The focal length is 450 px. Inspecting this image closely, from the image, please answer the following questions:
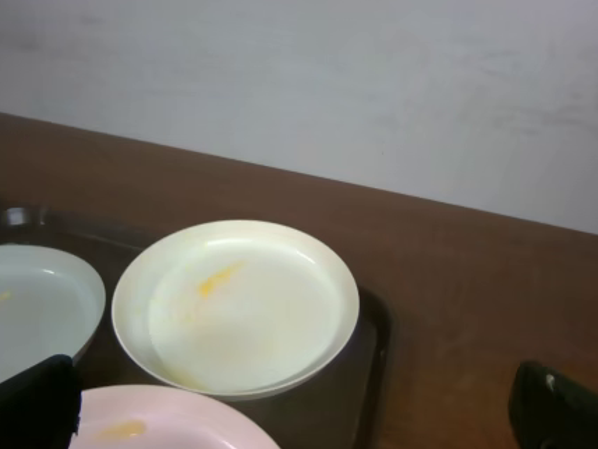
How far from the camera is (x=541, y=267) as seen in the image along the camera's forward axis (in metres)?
0.496

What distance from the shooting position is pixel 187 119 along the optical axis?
2.229 ft

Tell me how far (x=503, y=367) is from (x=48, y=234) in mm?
436

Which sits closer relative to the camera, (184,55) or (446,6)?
(446,6)

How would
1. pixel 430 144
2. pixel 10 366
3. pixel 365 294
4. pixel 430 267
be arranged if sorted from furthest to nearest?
pixel 430 144
pixel 430 267
pixel 365 294
pixel 10 366

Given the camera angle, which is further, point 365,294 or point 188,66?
point 188,66

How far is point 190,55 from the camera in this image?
0.631 metres

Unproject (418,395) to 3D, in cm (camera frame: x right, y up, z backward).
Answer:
(8.5, -12.1, -32.3)

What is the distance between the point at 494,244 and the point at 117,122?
583 millimetres

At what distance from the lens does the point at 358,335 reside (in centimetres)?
36.9

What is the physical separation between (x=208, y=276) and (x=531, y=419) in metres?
0.327

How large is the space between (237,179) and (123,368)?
13.79 inches

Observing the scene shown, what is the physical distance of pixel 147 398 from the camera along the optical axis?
0.883 ft

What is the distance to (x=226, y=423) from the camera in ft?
0.856

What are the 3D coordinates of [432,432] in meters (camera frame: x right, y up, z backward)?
(0.087, -0.136, -0.297)

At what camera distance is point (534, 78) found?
52.1 centimetres

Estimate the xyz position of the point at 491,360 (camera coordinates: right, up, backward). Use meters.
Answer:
(0.153, -0.108, -0.361)

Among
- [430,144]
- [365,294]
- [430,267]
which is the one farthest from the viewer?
[430,144]

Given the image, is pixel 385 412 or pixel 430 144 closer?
pixel 385 412

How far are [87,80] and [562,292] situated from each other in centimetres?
70.9

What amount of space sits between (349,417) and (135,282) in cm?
19.0

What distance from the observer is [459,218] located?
58.1 cm

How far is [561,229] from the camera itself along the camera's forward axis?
0.580m
